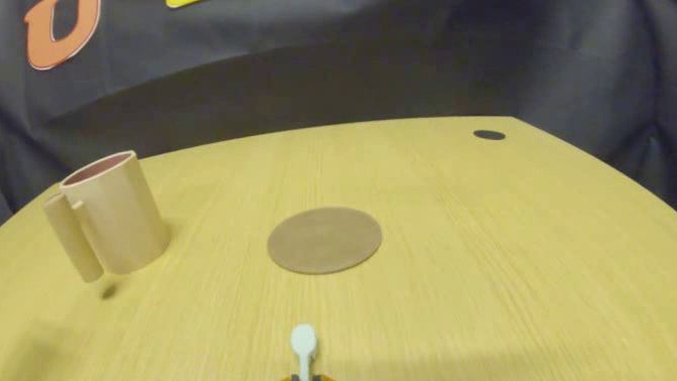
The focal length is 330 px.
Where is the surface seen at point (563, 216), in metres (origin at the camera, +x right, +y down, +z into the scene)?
(0.221, 0.017, 0.262)

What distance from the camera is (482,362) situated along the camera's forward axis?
135 mm

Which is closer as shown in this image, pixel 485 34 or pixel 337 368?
pixel 337 368

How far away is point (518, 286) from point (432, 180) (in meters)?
0.19

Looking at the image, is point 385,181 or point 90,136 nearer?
point 385,181

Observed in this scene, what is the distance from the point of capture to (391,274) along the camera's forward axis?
0.698 feet

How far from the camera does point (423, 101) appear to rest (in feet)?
2.01

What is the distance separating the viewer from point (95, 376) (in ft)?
0.42

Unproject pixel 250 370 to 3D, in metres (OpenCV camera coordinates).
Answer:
(-0.046, 0.107, 0.143)

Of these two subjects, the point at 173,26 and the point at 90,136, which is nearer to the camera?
the point at 173,26

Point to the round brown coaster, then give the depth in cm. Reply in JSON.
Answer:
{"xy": [324, 239], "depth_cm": 26.1}

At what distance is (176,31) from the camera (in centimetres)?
52.2

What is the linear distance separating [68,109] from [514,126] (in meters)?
0.99

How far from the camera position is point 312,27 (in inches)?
20.74

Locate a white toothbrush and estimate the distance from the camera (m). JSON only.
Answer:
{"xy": [303, 349], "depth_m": 0.147}

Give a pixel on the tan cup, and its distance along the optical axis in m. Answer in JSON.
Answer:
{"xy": [114, 211], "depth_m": 0.219}

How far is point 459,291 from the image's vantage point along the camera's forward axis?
18.9 centimetres

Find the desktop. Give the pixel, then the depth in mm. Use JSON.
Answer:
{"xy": [519, 274], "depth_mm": 197}

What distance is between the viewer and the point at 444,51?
549 mm

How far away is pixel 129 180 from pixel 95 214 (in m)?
0.04

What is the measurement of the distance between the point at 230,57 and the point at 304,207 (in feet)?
1.40
